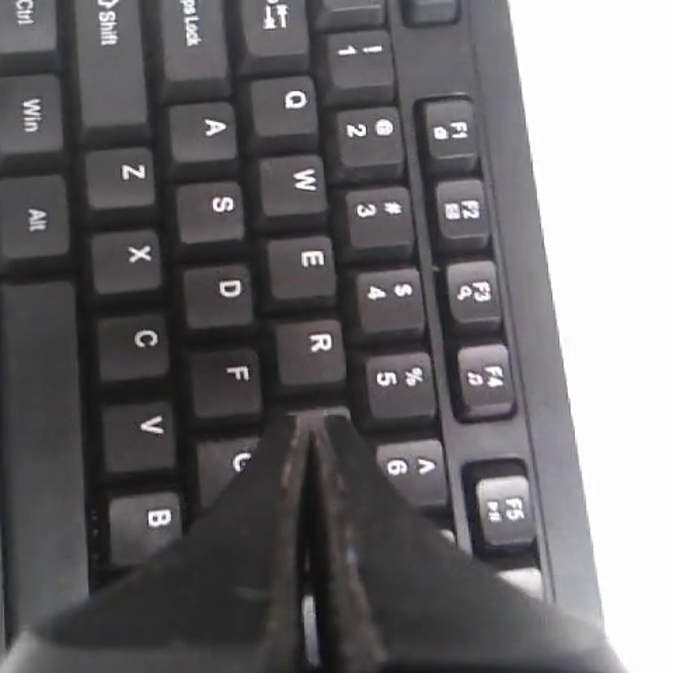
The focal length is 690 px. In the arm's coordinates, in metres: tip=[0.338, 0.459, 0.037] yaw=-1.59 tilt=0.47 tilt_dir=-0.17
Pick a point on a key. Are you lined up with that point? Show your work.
Key: at (25, 133)
Going straight down, the gripper lands at: (296, 482)
Offset right in the picture ≈ -0.060 m
Offset up in the picture ≈ 0.074 m
Picture right, in the arm's axes = (cos(yaw), sin(yaw)) = (cos(-1.59), sin(-1.59)) = (-0.019, -1.000)
Picture up, in the arm's axes = (-sin(yaw), cos(yaw)) = (1.000, -0.019)
Move = offset right × picture right + offset up × picture up = -0.060 × (-0.019, -1.000) + 0.074 × (1.000, -0.019) = (0.075, 0.059) m
Target = tip + move = (0.338, 0.459) + (0.075, 0.059) = (0.413, 0.518) m
Distance to move = √(0.075² + 0.059²) = 0.095 m
Lined up (within 0.02 m)? 0.095 ≥ 0.02, so no
